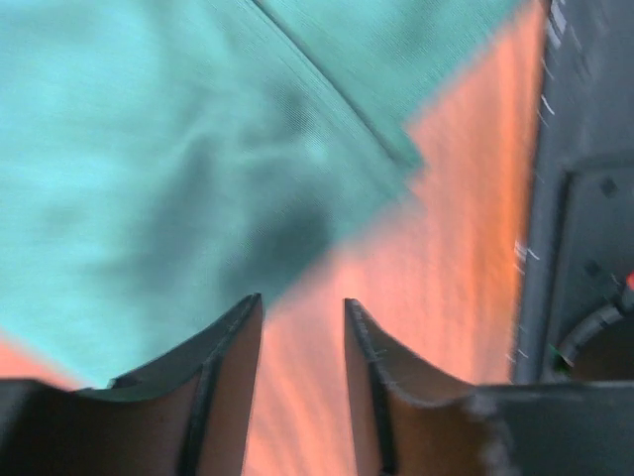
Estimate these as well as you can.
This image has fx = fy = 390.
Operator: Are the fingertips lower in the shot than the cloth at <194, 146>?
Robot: yep
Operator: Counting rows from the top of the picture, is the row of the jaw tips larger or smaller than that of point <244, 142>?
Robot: larger
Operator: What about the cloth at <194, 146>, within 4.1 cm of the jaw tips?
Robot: nope
